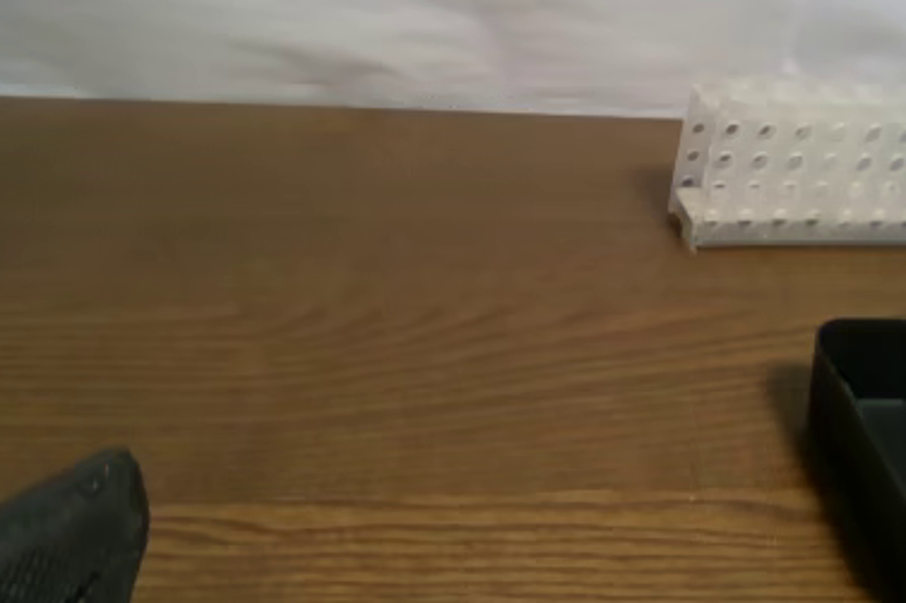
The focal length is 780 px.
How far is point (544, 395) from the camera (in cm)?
36.0
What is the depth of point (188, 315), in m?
0.390
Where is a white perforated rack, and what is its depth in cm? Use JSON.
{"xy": [815, 164], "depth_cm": 46.2}
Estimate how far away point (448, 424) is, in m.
0.340
